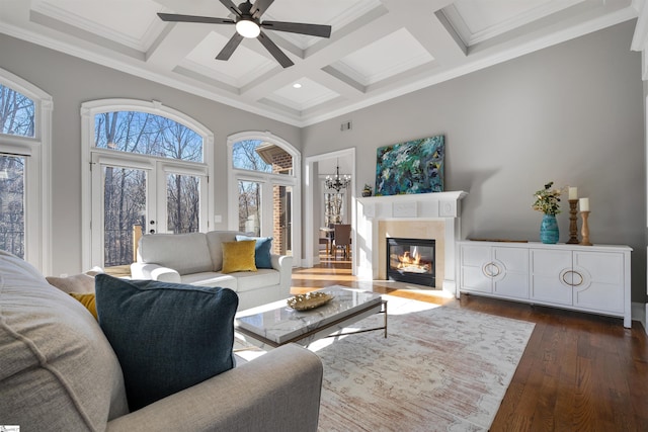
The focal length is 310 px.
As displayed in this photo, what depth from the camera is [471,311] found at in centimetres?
354

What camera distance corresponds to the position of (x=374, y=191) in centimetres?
540

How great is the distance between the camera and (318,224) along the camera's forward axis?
699 cm

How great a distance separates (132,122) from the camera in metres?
4.43

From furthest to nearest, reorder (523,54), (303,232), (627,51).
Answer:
(303,232) → (523,54) → (627,51)

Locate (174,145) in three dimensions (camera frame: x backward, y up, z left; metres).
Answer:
(-4.84, 1.12, 2.36)

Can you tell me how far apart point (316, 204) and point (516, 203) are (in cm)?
392

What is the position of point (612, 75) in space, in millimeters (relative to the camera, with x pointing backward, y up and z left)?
(-3375, 1547, -3166)

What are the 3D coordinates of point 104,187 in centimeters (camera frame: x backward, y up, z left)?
(-416, 38, 297)

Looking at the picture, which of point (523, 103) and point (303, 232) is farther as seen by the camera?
point (303, 232)

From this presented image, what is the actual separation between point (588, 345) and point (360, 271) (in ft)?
11.1

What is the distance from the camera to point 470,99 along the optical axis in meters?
4.38

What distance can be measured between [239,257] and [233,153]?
259cm

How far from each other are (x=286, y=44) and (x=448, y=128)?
102 inches

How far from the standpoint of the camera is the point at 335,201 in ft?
38.3

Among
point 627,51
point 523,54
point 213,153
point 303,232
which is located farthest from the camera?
point 303,232

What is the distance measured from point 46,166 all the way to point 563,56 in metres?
6.28

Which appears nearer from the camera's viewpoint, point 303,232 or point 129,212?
point 129,212

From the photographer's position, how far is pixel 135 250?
14.4 ft

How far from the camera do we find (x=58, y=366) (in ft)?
1.86

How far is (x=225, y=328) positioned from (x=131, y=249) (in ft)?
14.2

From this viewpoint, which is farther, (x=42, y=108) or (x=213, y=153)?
(x=213, y=153)

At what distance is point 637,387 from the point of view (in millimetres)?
1954
